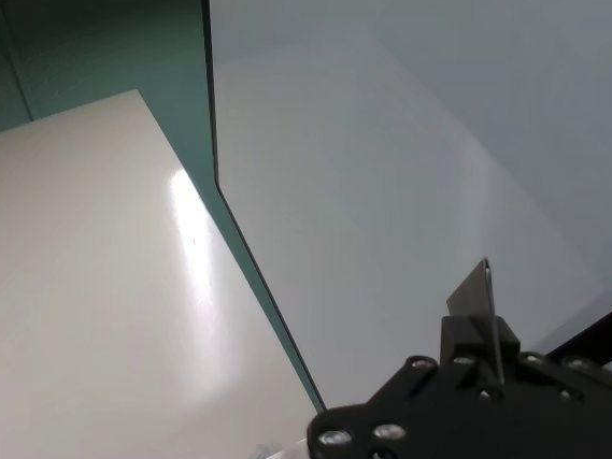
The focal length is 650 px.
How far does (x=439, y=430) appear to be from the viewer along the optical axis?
0.12 m

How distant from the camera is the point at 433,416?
121 millimetres

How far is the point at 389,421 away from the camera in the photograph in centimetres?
12.1

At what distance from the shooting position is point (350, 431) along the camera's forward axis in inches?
4.66

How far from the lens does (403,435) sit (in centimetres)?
11.6

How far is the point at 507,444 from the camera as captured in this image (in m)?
0.11

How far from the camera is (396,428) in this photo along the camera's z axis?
119 millimetres

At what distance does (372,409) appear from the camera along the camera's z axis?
125 mm
